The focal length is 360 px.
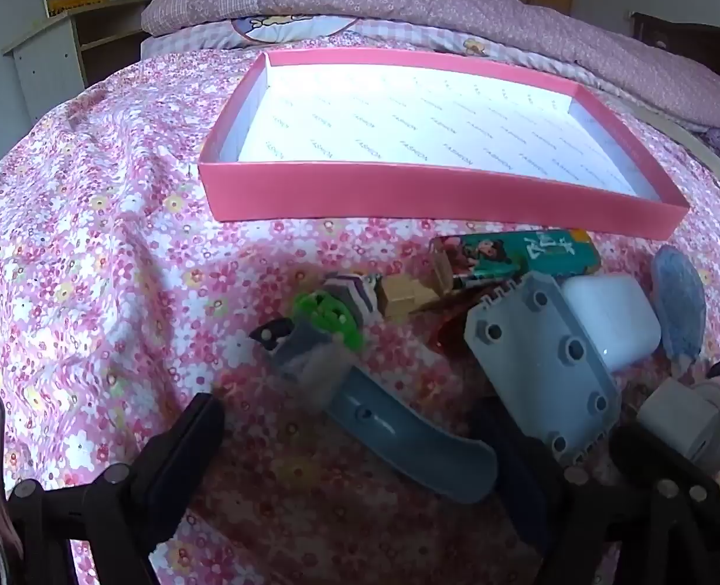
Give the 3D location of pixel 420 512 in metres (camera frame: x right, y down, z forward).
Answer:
(0.019, 0.066, 0.093)

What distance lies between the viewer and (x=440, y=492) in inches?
3.61

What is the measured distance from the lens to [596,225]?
0.552 ft

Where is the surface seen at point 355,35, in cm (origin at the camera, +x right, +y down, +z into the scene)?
(-0.2, -55.7, 63.3)

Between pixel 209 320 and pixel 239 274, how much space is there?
2.4 cm

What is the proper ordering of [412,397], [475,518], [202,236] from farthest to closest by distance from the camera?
[202,236], [412,397], [475,518]

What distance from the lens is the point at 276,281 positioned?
0.468 feet

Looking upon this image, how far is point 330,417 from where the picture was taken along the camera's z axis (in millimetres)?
110

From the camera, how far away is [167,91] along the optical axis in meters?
0.304

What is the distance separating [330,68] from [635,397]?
0.934 ft

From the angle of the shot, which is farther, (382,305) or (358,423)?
(382,305)

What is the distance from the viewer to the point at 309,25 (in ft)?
2.016

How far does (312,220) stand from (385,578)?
0.146 meters

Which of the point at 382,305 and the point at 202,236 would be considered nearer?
the point at 382,305

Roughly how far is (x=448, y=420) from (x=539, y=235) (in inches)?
3.37

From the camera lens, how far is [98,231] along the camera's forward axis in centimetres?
14.9

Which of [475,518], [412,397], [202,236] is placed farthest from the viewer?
[202,236]

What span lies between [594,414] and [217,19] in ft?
2.973

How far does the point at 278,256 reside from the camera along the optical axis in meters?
0.150

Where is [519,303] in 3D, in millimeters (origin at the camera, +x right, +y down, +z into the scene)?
(56, 3, 118)

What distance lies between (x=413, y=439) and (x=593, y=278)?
0.102 meters

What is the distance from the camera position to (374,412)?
10.6 centimetres

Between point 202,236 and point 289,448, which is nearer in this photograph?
point 289,448
